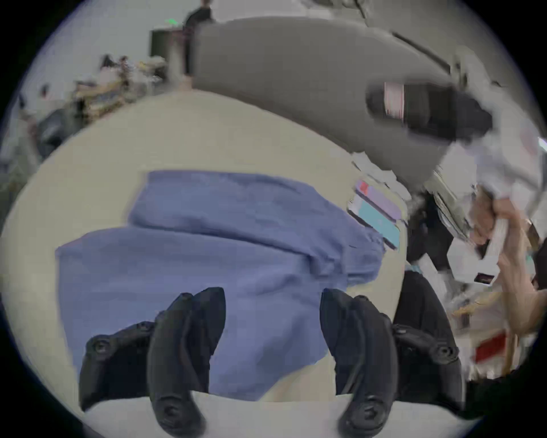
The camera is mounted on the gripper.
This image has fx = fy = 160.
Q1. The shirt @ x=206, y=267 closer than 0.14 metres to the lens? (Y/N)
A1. N.

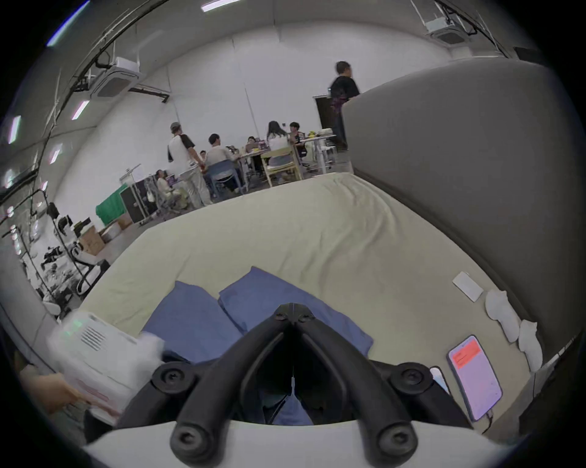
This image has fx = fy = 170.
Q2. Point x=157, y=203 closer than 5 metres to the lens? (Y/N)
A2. Y.

